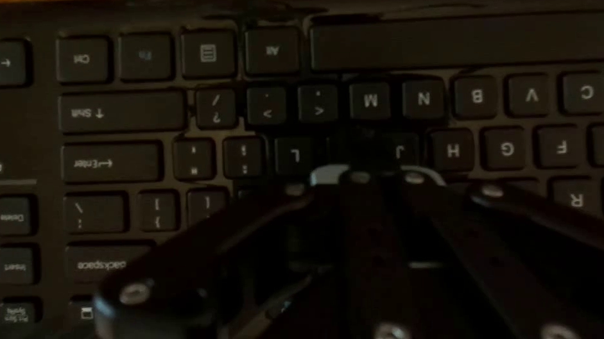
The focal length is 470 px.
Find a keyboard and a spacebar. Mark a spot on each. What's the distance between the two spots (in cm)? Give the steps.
Keyboard: at (72, 122), depth ≈ 17.7 cm
Spacebar: at (540, 38), depth ≈ 16.8 cm
Gap across the image ≈ 17.3 cm
Depth gap = 17.7 − 16.8 = 0.9 cm
Total distance = √(gap across the image² + depth gap²) = √(17.3² + 0.9²) = 17.3 cm
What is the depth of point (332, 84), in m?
0.172
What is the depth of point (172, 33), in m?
0.178
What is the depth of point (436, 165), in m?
0.170
